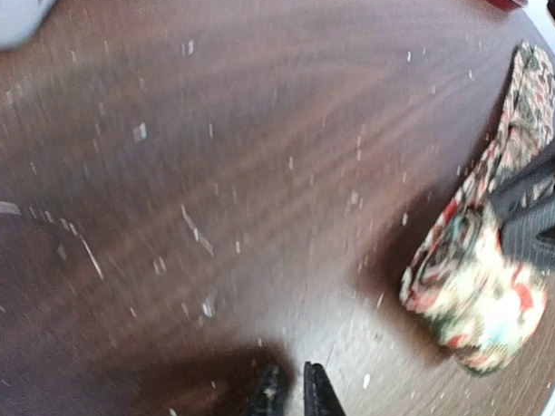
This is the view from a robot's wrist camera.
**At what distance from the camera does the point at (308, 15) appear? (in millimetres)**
148 mm.

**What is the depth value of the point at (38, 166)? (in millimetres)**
92 mm.

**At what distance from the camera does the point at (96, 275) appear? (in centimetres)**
9.0 cm.

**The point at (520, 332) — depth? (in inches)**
3.8 in.

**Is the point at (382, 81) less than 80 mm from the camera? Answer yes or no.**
No.

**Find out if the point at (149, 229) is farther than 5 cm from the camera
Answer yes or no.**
Yes.

